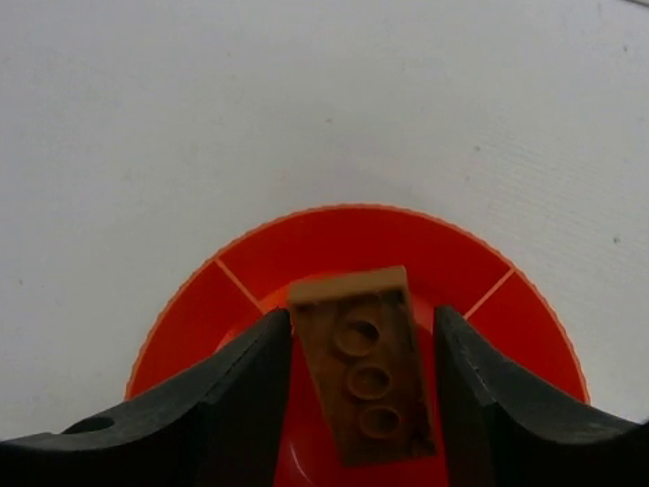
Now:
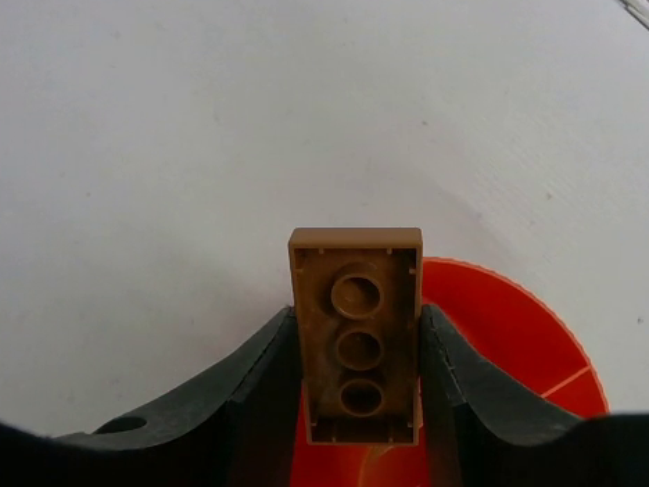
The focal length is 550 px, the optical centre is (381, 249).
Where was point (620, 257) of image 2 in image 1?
[572, 184]
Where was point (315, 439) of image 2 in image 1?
moved
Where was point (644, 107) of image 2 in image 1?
[550, 38]
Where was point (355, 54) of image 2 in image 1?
[248, 81]
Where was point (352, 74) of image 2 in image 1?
[249, 98]
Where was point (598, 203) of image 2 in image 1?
[531, 139]
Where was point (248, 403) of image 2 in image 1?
on the gripper
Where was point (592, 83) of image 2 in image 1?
[490, 33]
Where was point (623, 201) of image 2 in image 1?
[557, 130]
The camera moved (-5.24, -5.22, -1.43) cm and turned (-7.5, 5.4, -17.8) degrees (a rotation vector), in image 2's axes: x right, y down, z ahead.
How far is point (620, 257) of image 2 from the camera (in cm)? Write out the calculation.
Match in image 1: (572, 184)
Lens distortion: small
With the camera's turn undone = (572, 184) rotated by (7.5, -5.4, 17.8) degrees = (540, 167)
Shift in y = 167 - 257 = -90 px
Pixels from centre = 167 - 249 = -82 px
Depth = (focal length · move down - pixels from centre · move ahead) / shift = (550 · (-5.22) - (-82) · (-1.43)) / (-90) = (-2871 - 117.26) / (-90) = -2988.26 / (-90) = 33.2 cm
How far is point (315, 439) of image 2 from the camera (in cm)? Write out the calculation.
Match in image 1: it moved, so can't triangulate
Depth by eye ≈ 15.2 cm
